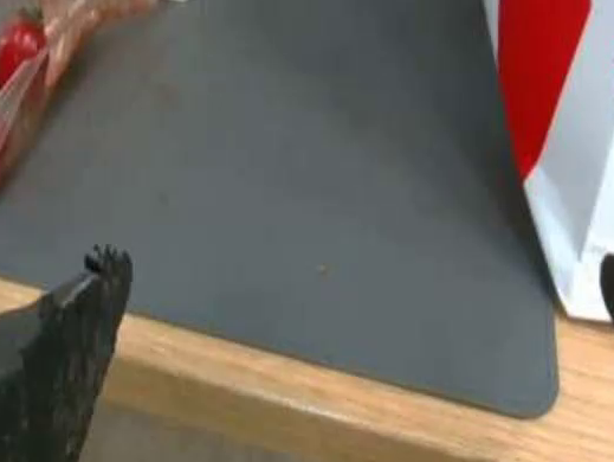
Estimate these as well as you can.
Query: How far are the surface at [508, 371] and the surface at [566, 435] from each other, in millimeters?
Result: 27 millimeters.
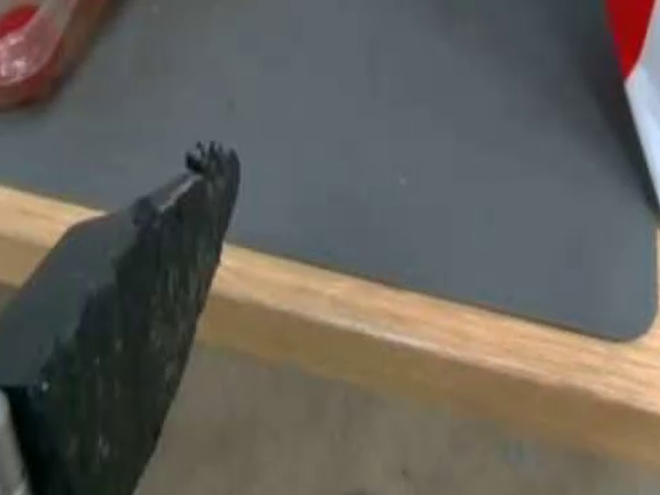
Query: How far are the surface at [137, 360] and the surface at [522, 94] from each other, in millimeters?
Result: 219 millimeters.
